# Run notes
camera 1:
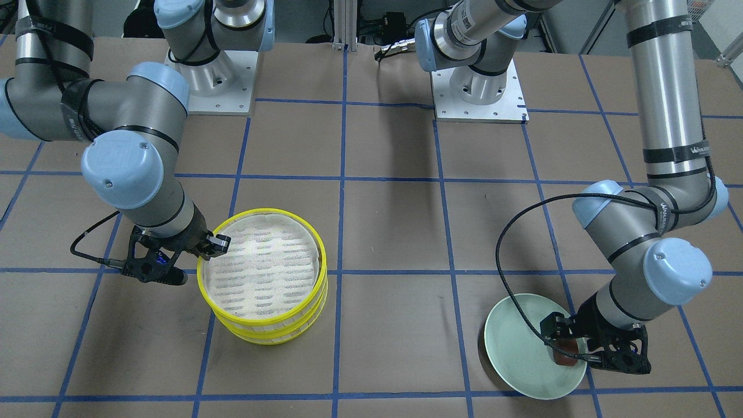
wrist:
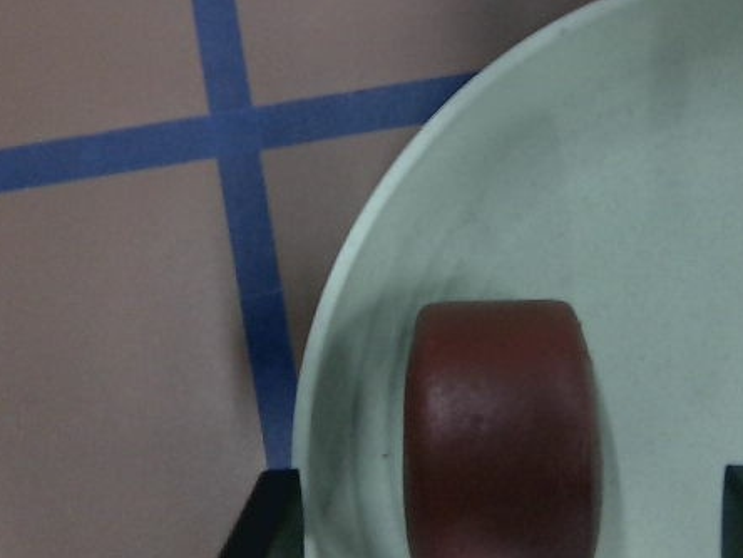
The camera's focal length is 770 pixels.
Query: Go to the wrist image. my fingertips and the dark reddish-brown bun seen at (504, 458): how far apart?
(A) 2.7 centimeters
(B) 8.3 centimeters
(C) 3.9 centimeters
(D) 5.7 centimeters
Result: A
